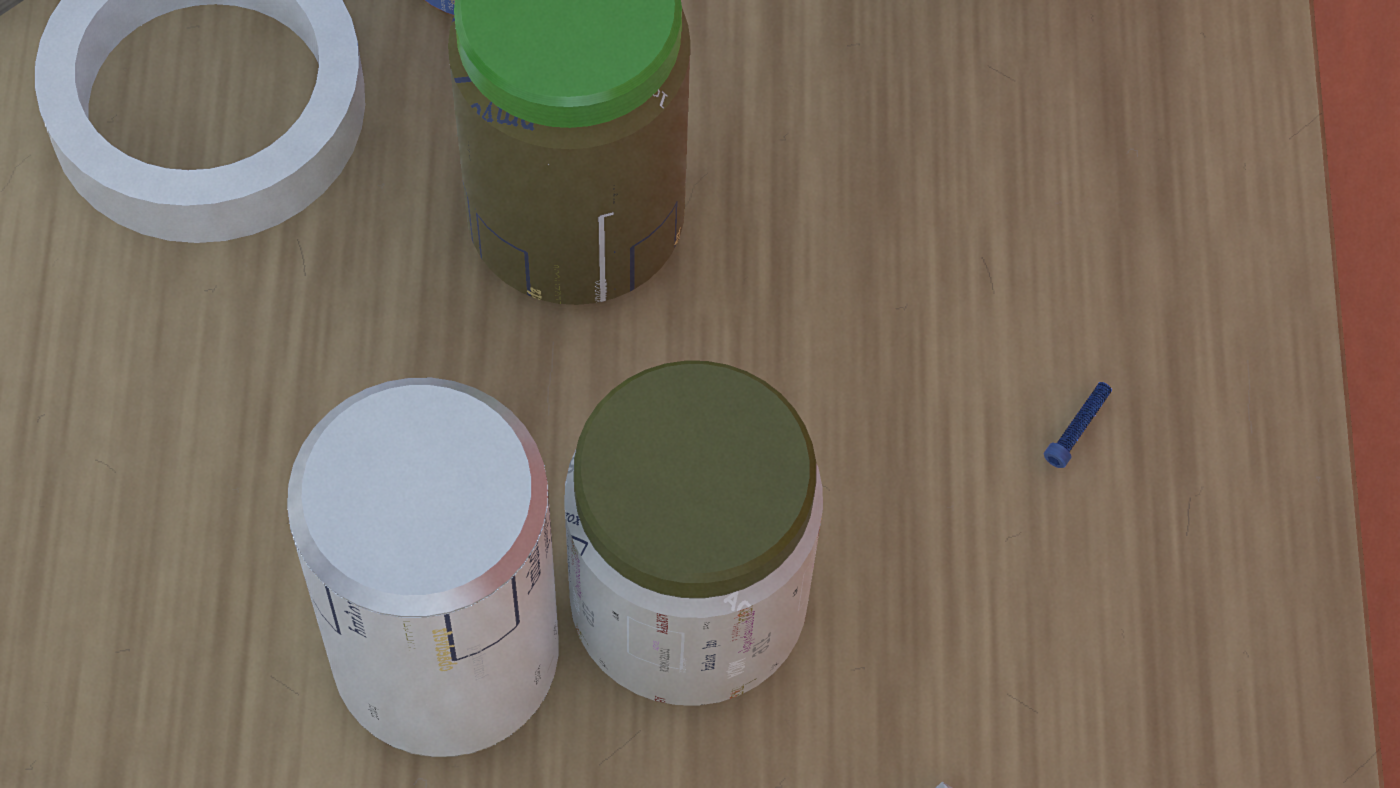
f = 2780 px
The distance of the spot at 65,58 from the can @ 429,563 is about 10.4 inches.
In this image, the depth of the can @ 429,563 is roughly 27.3 inches.
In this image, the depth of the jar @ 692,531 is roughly 28.6 inches.
